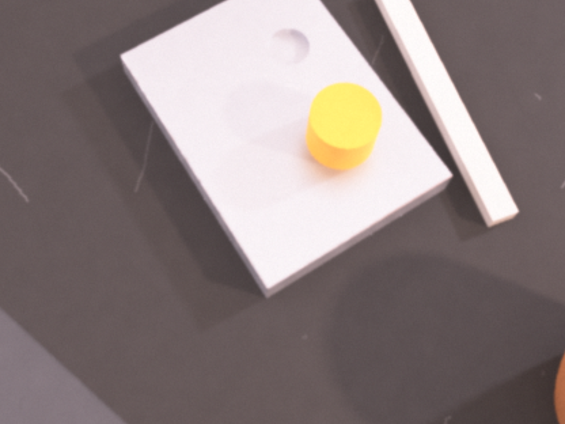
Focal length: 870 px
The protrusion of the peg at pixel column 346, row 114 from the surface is 0.018 m.
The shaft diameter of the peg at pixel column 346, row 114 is 0.023 m.
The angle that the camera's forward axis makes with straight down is 19°.
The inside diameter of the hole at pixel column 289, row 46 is 0.015 m.
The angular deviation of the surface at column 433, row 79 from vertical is 90°.
